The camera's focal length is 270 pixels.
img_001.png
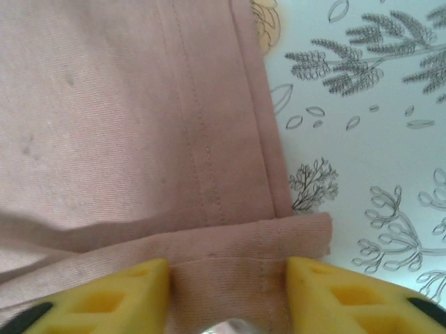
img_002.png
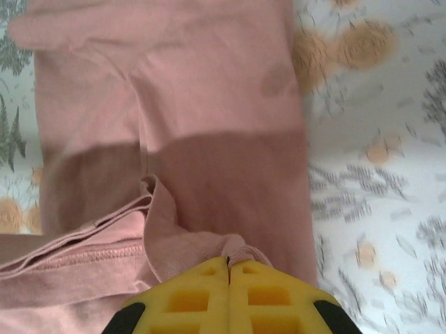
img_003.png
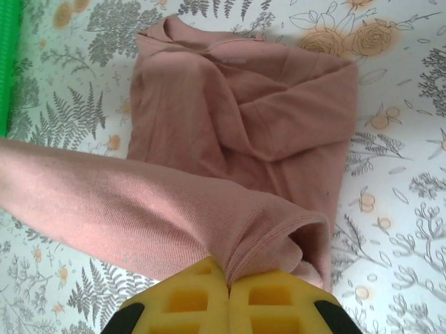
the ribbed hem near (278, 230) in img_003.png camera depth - 3.3 inches.
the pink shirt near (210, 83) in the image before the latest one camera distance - 7.1 inches.
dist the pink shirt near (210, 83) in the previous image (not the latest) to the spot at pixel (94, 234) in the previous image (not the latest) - 4.5 inches.
